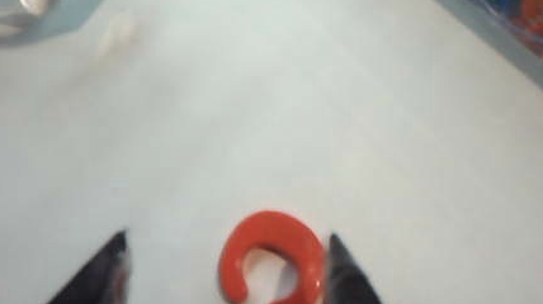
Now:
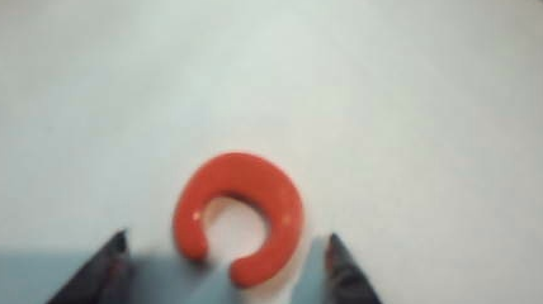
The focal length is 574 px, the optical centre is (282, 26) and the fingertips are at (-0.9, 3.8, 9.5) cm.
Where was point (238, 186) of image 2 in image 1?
[271, 239]
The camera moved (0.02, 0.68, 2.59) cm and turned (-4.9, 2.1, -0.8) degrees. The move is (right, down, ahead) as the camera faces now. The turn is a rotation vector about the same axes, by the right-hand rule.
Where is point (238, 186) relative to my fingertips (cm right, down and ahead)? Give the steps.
Match in image 1: (271, 239)
Lens distortion: small, but the parallax is too slight for a reliable depth
Depth by eye ≈ 11.1 cm
Right of the camera = (x - centre x) · depth / focal length = (238 - 282) · 11.1 / 574 = -0.9 cm
Down from the camera = (y - centre y) · depth / focal length = (186 - 26) · 11.1 / 574 = 3.1 cm
From the fingertips = (right, down, depth) - fingertips = (-0.9, 3.1, 11.1) - (-0.9, 3.8, 9.5) = (0.0, -0.7, 1.6) cm
Between the fingers? no
